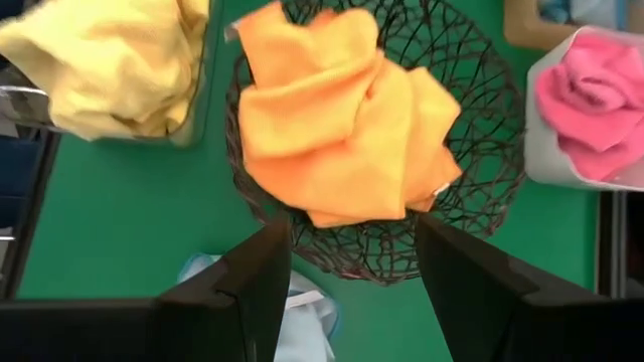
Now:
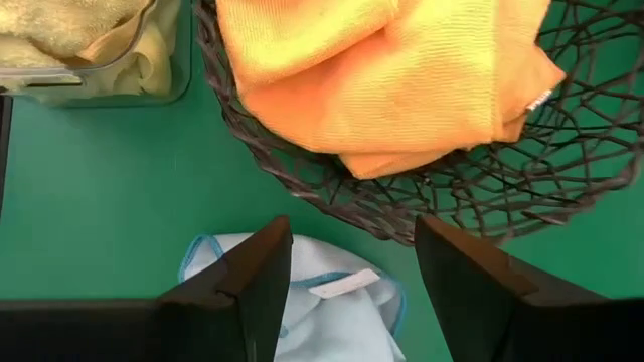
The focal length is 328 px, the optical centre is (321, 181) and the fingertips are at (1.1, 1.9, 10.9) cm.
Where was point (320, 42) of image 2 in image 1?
[302, 142]
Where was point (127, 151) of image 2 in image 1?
[146, 181]
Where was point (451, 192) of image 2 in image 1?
[379, 242]
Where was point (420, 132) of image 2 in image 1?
[357, 205]
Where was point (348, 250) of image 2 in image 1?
[304, 275]
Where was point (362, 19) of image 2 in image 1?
[330, 133]
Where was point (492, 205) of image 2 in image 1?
[402, 255]
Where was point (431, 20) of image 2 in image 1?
[371, 143]
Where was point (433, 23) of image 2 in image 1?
[372, 145]
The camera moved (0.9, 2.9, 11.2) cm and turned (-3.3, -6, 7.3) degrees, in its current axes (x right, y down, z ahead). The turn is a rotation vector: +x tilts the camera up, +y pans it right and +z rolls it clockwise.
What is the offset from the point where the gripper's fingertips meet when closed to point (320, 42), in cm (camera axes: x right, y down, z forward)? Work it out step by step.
Match in image 1: (302, 142)
Lens distortion: small
With the camera's turn undone = (302, 142) rotated by (3.3, 6, -7.3) degrees = (330, 123)
Parallax in y = 123 - 42 = 81 px
Pixels from centre = 123 - 181 = -58 px
Depth = (focal length * move down - pixels from centre * move ahead) / parallax = (328 * 2.9 - (-58) * 11.2) / 81 = (951.2 - (-649.6)) / 81 = 1600.8 / 81 = 19.8 cm
Right of the camera = (x - centre x) * depth / focal length = (320 - 321) * 19.8 / 328 = -0.1 cm
Down from the camera = (y - centre y) * depth / focal length = (42 - 181) * 19.8 / 328 = -8.4 cm
From the fingertips = (right, down, depth) - fingertips = (-0.1, -8.4, 19.8) - (1.1, 1.9, 10.9) = (-1.2, -10.3, 8.9) cm
Between the fingers? no
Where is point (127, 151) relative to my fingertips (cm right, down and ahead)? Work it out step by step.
Match in image 1: (146, 181)
Lens distortion: small
With the camera's turn undone = (146, 181) rotated by (3.3, 6, -7.3) degrees = (188, 182)
Parallax in x = 188 - 127 = 61 px
Pixels from centre = 188 - 321 = -133 px
Depth = (focal length * move right - pixels from centre * move ahead) / parallax = (328 * 0.9 - (-133) * 11.2) / 61 = (295.2 - (-1489.6)) / 61 = 1784.8 / 61 = 29.3 cm
Right of the camera = (x - centre x) * depth / focal length = (127 - 321) * 29.3 / 328 = -17.3 cm
Down from the camera = (y - centre y) * depth / focal length = (151 - 181) * 29.3 / 328 = -2.7 cm
From the fingertips = (right, down, depth) - fingertips = (-17.3, -2.7, 29.3) - (1.1, 1.9, 10.9) = (-18.4, -4.6, 18.4) cm
Between the fingers? no
